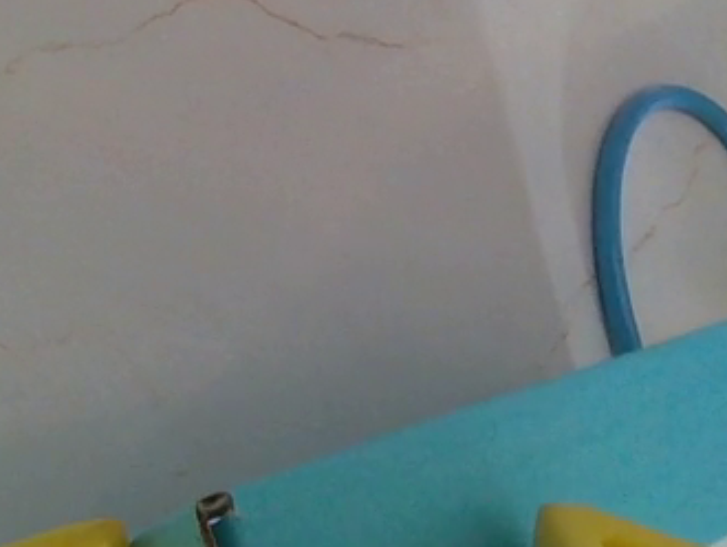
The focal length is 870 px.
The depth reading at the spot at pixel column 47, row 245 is 19.7 cm.
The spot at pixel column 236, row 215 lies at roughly 22.7 cm from the camera.
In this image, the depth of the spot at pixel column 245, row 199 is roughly 23.0 cm.
